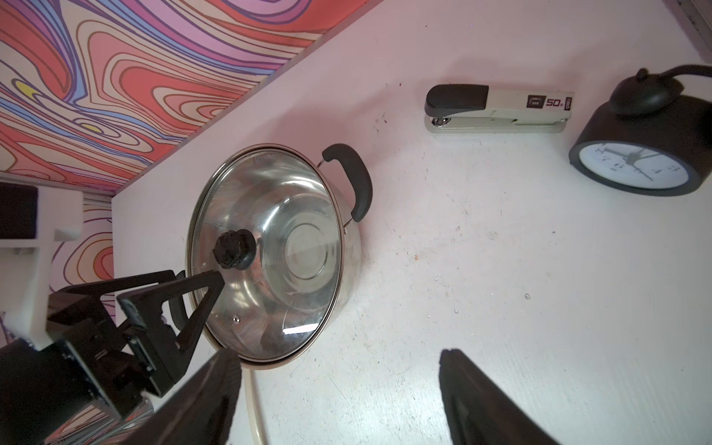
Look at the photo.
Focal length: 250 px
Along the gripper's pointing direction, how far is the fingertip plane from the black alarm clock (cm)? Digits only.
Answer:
16.4
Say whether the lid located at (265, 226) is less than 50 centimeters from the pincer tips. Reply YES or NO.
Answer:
YES
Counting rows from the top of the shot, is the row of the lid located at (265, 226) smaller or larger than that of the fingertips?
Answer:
smaller
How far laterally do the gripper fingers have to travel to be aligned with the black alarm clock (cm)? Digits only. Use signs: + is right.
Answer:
24.1
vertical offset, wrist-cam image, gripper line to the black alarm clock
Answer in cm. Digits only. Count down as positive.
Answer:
-3.9
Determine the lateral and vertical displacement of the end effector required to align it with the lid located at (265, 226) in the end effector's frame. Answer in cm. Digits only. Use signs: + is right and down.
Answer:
-14.4, 11.9
